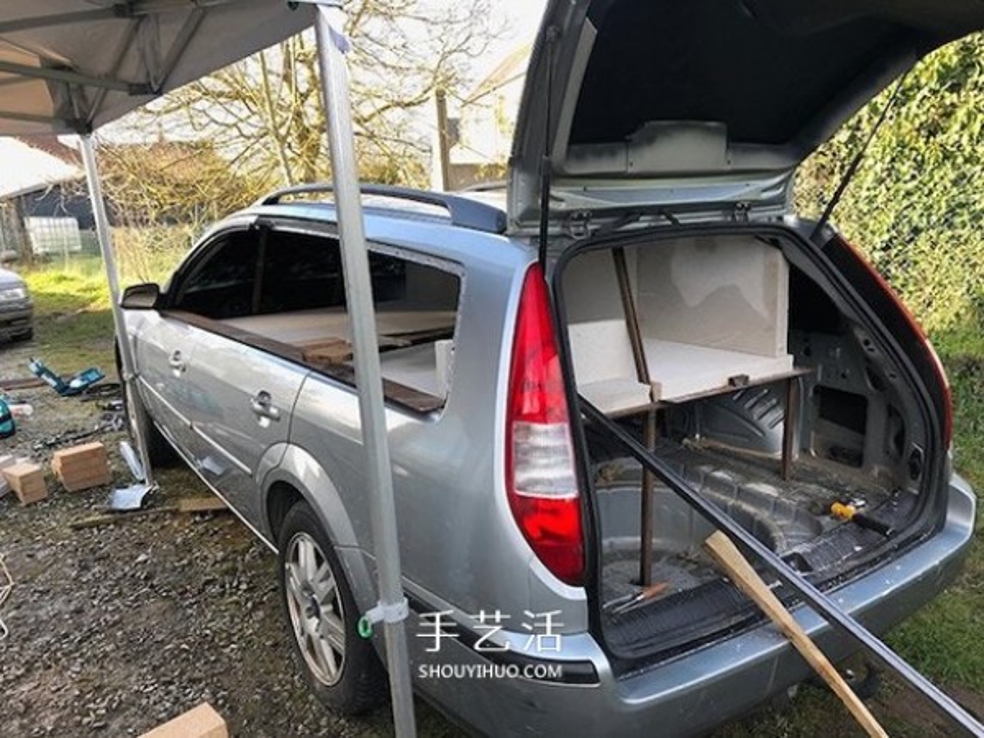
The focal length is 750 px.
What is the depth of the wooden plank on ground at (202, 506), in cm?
385.9
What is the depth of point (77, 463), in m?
4.320
